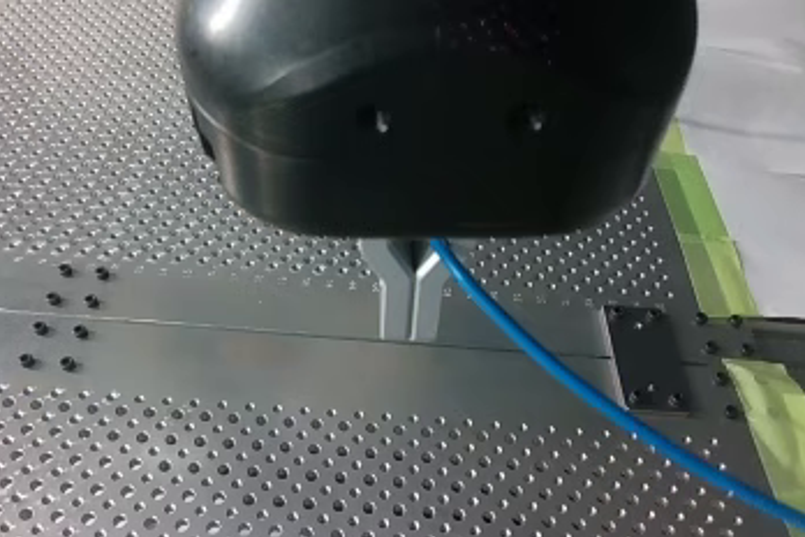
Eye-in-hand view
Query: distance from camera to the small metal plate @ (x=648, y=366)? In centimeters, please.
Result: 53.1 centimeters
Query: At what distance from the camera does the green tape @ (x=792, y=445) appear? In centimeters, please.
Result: 50.6 centimeters
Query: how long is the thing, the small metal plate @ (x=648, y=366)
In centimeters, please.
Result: 8.4 centimeters
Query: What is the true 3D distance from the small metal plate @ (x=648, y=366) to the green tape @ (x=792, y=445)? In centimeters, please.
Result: 11.0 centimeters
